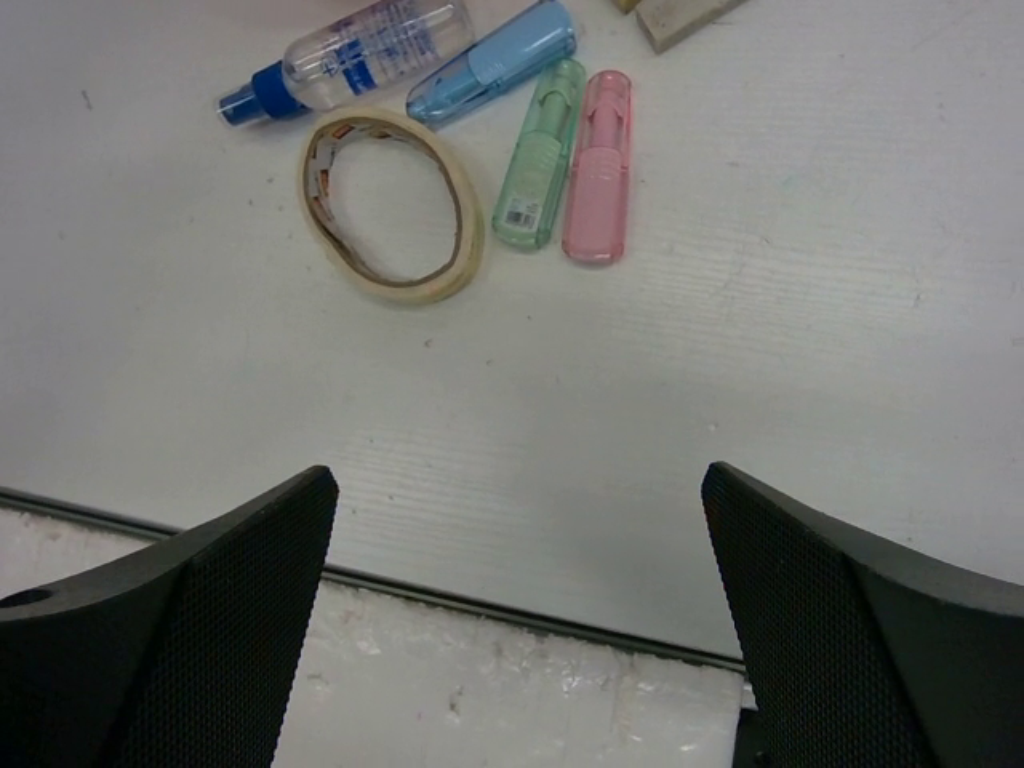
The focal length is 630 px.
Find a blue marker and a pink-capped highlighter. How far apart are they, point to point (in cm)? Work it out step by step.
Blue marker: pixel (538, 39), depth ~ 27.8 cm
Pink-capped highlighter: pixel (599, 184), depth ~ 27.1 cm
Difference in the image plane ~ 7.3 cm
Depth difference = 27.8 - 27.1 = 0.7 cm
Straight-line distance = sqrt(difference in the image plane**2 + depth difference**2) = sqrt(7.3**2 + 0.7**2) = 7.3 cm
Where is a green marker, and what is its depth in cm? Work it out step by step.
Position in the image: (535, 180)
Opposite edges: (516, 247), (564, 59)
Size in pixels = sqrt((564 - 516)**2 + (247 - 59)**2) = 194 px
Actual size ~ 8.7 cm
Distance = focal length * actual size / size in pixels = 630 * 8.7 / 194 = 28.3 cm
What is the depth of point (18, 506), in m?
0.347
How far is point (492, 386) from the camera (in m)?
0.293
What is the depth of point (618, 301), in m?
0.281
